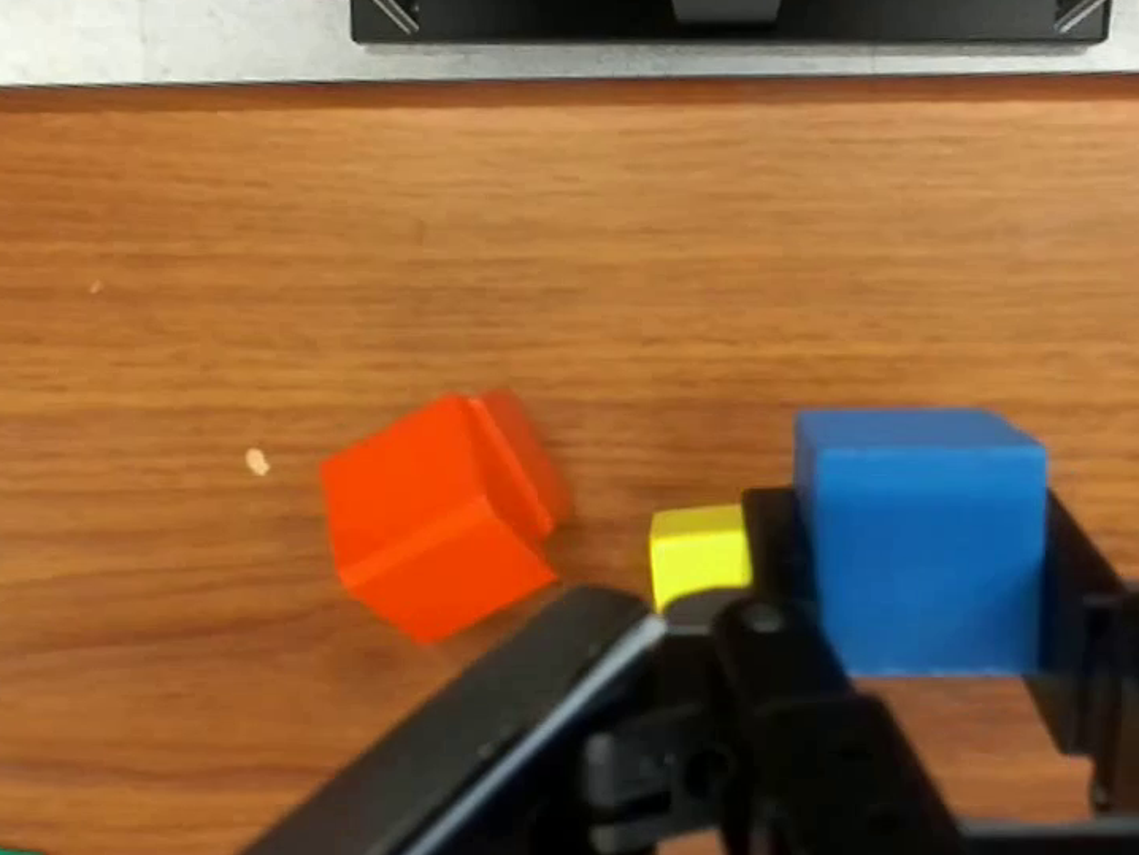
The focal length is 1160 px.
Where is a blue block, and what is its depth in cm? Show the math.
Pixel: (924, 546)
Edge pixels: (809, 544), (1047, 544)
Apparent size = 1047 - 809 = 238 px
True size ~ 3.1 cm
Distance = focal length * true size / apparent size = 1160 * 3.1 / 238 = 15.1 cm
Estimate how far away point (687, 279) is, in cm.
23.6
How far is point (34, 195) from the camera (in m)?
0.235
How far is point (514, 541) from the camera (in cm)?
19.9
